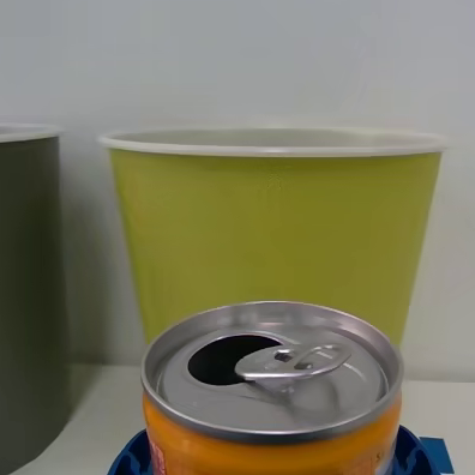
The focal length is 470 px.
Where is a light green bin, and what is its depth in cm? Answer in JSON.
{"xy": [193, 221], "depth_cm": 21.3}
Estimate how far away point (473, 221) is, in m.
0.388
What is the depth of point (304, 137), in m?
0.371
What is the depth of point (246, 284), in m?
0.222
